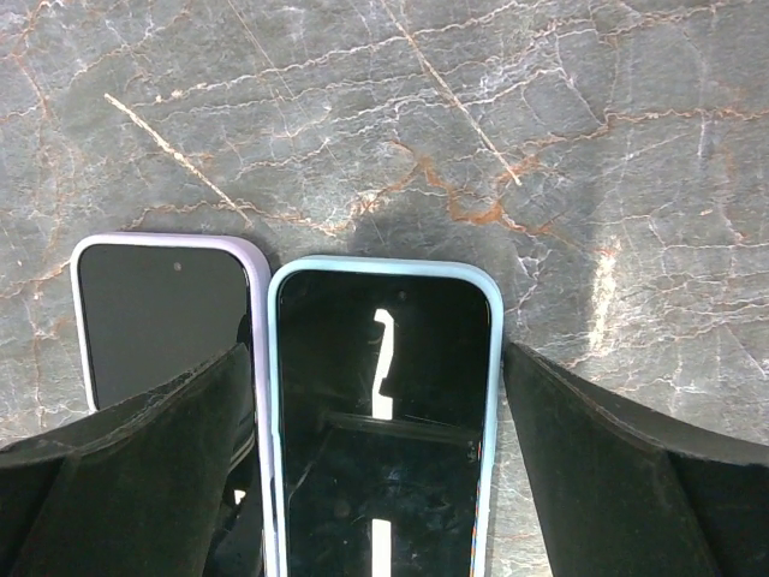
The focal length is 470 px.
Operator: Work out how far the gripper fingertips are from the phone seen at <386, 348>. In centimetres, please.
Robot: 0.4
